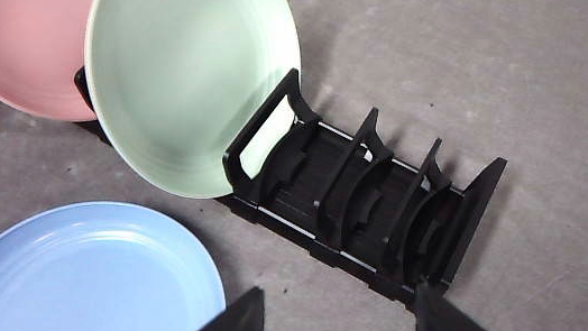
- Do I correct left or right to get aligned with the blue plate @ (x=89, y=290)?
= left
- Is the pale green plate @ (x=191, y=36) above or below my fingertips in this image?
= Above.
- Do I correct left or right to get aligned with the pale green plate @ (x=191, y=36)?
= left
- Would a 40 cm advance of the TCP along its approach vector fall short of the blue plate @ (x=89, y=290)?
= No.
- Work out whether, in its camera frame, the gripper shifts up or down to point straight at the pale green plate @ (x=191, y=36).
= up
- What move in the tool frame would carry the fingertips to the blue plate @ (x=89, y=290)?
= Left: 19.1 cm, then down: 14.6 cm, then forward: 22.8 cm.
